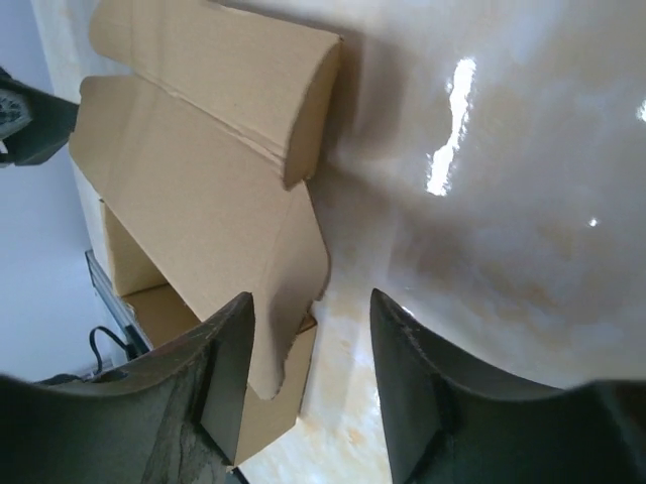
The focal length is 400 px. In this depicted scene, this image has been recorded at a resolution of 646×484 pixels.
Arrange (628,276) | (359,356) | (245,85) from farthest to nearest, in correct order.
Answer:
1. (359,356)
2. (245,85)
3. (628,276)

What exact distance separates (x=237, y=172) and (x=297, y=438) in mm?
193

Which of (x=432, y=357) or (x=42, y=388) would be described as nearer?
(x=42, y=388)

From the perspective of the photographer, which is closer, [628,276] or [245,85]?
[628,276]

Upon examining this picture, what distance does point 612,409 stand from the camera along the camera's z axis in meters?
0.033

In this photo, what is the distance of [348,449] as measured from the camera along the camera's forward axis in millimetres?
223

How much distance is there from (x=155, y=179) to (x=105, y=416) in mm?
195

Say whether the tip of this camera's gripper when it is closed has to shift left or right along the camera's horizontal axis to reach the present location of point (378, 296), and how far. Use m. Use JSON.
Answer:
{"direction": "right", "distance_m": 0.023}

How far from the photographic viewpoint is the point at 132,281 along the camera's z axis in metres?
0.322

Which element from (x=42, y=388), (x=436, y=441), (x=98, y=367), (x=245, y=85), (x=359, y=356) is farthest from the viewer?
(x=98, y=367)

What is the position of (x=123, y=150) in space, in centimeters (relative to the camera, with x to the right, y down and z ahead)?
(-12.4, -5.9, 24.4)

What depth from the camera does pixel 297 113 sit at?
5.66 inches

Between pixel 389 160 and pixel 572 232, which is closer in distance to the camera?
pixel 572 232

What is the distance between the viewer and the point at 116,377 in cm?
7.2

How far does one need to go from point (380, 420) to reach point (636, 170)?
0.152 metres

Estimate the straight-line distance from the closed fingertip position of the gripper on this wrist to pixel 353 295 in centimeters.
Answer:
3.5

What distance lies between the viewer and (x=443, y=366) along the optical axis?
0.080 metres

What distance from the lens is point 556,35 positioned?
0.092 metres

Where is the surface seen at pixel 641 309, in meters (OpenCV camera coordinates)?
(0.078, 0.016, 0.096)

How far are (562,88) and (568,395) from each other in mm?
85

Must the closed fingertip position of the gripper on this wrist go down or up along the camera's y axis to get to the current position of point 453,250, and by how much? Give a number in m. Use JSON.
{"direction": "up", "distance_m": 0.018}

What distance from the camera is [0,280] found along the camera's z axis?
64.4cm

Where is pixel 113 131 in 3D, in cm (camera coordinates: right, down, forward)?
(-13.5, -7.3, 25.2)

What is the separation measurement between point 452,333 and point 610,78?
90 millimetres

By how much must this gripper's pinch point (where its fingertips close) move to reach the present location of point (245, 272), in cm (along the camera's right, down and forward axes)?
(-2.9, -0.8, 2.1)

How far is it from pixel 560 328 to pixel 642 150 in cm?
5.2

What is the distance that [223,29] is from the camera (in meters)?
0.175
